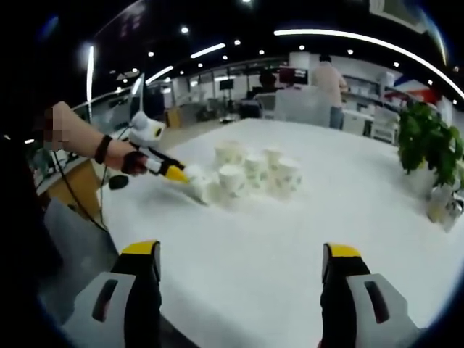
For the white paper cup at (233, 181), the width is 4.9 cm.
